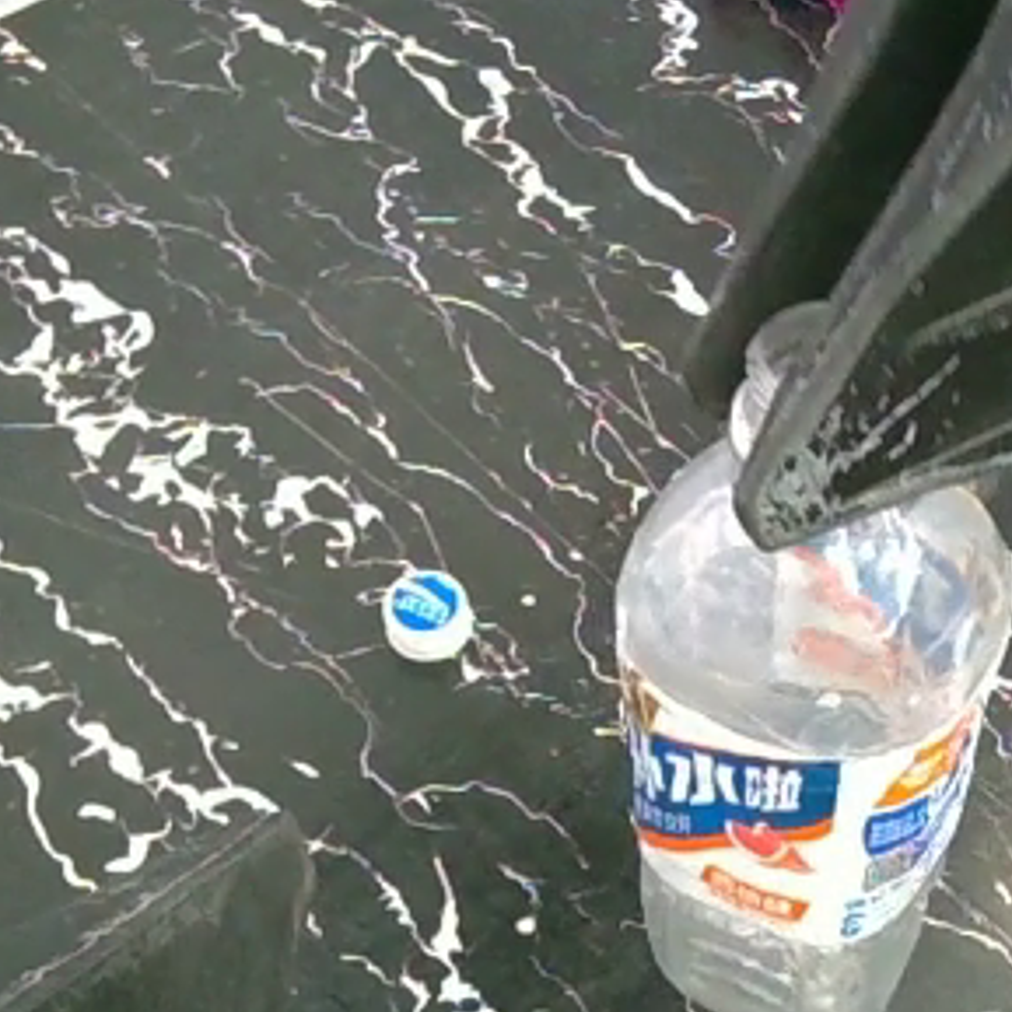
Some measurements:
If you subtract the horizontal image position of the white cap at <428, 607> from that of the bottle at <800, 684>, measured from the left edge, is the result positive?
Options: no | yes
yes
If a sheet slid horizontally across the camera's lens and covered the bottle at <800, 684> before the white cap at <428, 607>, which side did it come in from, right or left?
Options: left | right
right
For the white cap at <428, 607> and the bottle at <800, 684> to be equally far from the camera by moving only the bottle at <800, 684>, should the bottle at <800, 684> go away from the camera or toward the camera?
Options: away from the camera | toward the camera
away from the camera
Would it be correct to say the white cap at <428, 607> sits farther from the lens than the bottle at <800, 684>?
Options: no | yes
yes
